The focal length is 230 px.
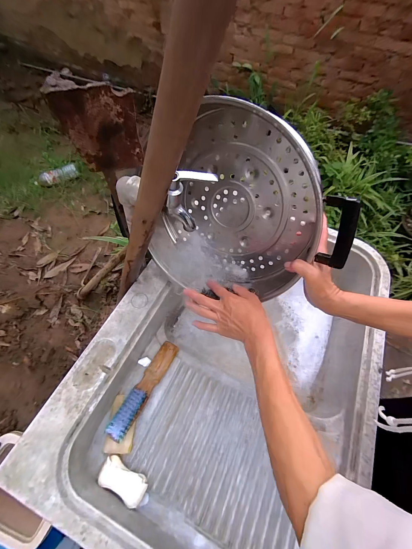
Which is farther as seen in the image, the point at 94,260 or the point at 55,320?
the point at 94,260

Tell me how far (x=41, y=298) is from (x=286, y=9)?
2.558m

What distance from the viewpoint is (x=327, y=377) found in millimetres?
600

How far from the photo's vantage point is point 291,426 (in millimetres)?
273

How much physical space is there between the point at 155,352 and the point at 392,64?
235.2 centimetres

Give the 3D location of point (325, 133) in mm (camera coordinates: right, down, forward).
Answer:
(747, -886, 1450)

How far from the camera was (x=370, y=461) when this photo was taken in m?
0.410

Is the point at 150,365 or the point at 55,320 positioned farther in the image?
the point at 55,320

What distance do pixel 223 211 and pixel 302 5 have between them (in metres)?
2.119

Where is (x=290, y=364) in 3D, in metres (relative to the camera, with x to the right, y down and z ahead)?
(0.237, 0.254, 0.651)

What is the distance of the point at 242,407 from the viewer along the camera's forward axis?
0.493m

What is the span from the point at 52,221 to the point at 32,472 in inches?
69.55

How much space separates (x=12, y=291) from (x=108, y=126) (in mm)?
1635

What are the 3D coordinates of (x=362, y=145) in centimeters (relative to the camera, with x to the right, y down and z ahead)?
(102.7, -85.1, 152.3)

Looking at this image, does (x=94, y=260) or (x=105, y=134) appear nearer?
(x=105, y=134)

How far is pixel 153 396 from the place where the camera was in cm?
51.6

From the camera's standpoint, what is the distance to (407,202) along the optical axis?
150.0 centimetres

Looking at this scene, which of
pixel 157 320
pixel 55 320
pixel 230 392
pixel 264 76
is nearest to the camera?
pixel 230 392

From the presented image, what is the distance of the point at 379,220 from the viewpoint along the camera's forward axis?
1.504 metres

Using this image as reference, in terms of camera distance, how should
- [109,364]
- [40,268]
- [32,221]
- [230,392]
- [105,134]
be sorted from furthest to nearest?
[32,221]
[40,268]
[230,392]
[109,364]
[105,134]

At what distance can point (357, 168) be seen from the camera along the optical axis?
1.454 metres

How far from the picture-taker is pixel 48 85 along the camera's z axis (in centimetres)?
24.5

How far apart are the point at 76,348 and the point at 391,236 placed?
78.18 inches
